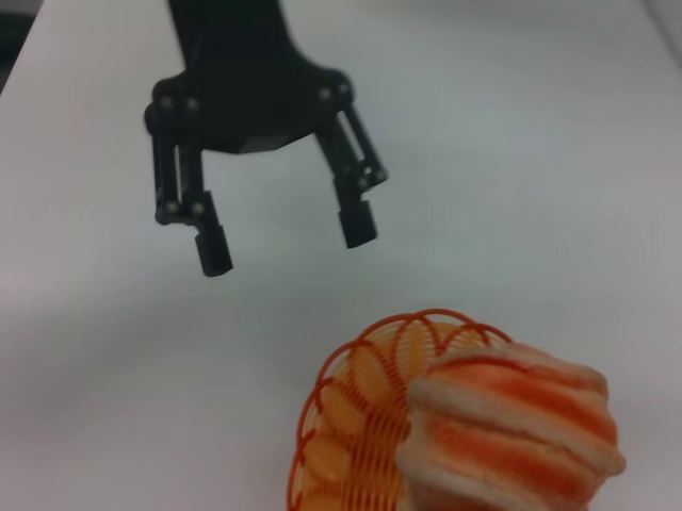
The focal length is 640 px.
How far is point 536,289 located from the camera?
1.403 feet

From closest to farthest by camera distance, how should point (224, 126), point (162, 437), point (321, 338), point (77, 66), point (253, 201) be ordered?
point (224, 126), point (162, 437), point (321, 338), point (253, 201), point (77, 66)

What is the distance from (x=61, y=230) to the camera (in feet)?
1.37

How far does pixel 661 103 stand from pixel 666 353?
266 millimetres

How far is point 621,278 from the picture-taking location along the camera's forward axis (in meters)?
0.44

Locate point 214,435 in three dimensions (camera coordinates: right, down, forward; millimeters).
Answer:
(-71, 95, 344)

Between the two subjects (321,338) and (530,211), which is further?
(530,211)

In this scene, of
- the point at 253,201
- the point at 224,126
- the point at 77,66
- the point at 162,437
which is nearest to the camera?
the point at 224,126

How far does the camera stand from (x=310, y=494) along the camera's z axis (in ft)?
1.06

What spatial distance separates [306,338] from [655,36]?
0.49 metres

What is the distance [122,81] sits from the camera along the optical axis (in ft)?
1.69

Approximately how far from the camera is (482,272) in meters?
0.43

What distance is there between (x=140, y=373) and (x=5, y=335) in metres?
0.08

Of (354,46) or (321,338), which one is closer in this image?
(321,338)

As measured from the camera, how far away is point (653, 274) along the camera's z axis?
0.45m

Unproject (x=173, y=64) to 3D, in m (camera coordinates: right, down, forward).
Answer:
(-0.144, -0.159, 0.536)

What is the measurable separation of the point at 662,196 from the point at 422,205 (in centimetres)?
18.8

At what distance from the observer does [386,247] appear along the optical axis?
1.434ft

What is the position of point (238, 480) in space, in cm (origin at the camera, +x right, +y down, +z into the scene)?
(-5.6, 11.4, 33.1)

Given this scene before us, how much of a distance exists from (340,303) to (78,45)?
32.8 cm

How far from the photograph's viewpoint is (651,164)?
0.52 m

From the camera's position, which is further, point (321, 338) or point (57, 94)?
point (57, 94)

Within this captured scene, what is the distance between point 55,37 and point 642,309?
0.50 metres
